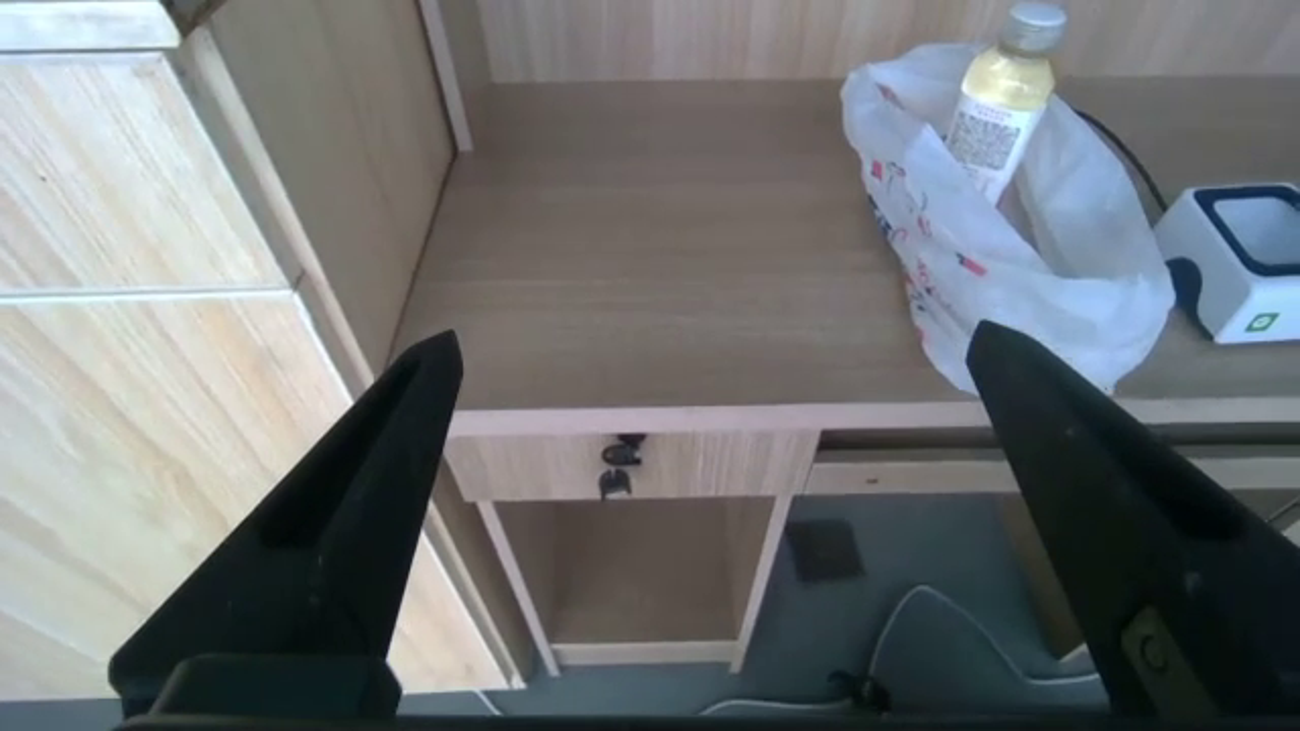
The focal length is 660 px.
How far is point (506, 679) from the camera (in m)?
0.895
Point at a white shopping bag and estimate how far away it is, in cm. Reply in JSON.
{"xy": [1026, 252], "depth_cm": 41.1}
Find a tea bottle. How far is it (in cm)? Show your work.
Location: (1000, 102)
Opposite edges: (966, 75), (1041, 111)
Size in the image = sqrt((1041 - 966)^2 + (111 - 75)^2) = 83 px
Real size: about 6.0 cm
Distance = focal length * real size / size in the image = 660 * 6.0 / 83 = 47.7 cm
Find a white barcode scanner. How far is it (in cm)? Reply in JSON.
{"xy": [1244, 228], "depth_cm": 48.9}
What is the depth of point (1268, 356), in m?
0.489
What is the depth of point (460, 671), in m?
0.859
